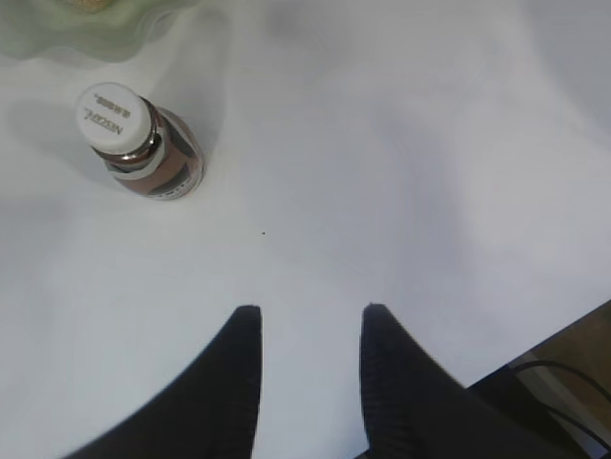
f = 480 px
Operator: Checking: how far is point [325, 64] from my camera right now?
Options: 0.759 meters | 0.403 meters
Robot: 0.403 meters
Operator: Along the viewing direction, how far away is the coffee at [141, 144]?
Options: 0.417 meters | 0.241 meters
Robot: 0.241 meters
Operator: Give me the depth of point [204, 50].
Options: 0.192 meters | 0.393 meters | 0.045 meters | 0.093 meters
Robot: 0.393 meters
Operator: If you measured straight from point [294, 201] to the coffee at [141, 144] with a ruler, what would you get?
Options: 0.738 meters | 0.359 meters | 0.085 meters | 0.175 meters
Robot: 0.175 meters
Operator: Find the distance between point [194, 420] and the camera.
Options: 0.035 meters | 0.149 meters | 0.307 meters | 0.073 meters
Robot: 0.073 meters
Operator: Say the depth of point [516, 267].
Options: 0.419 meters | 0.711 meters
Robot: 0.419 meters
